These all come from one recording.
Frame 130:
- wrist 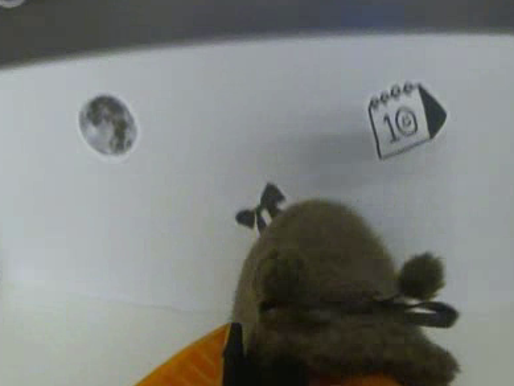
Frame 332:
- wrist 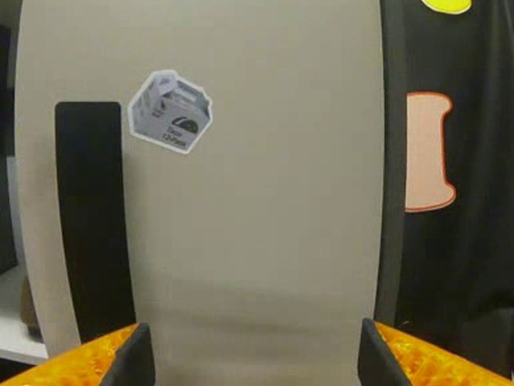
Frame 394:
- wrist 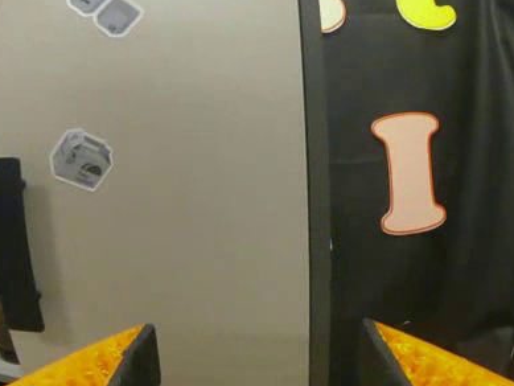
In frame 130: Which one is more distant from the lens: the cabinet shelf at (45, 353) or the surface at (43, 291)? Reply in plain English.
the surface at (43, 291)

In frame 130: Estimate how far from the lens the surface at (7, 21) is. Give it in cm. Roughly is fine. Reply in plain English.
It's 22 cm away.

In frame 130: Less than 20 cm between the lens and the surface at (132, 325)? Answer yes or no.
no

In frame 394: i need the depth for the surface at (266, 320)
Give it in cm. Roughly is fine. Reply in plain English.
Maybe 31 cm.

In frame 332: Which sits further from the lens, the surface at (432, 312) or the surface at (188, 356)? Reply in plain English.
The surface at (432, 312), it's more distant.

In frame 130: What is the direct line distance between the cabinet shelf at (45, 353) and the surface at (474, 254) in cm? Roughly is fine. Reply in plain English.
roughly 29 cm

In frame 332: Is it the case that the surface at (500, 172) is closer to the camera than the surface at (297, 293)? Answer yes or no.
no

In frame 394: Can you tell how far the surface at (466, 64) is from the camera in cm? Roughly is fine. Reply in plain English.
I'd say 93 cm.

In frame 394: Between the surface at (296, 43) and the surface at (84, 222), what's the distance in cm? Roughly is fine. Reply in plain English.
Best guess: 21 cm.

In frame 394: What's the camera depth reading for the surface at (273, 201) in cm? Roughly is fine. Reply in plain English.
The camera is 30 cm from the surface at (273, 201).

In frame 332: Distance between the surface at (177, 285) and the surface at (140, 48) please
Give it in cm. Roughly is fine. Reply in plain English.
~19 cm

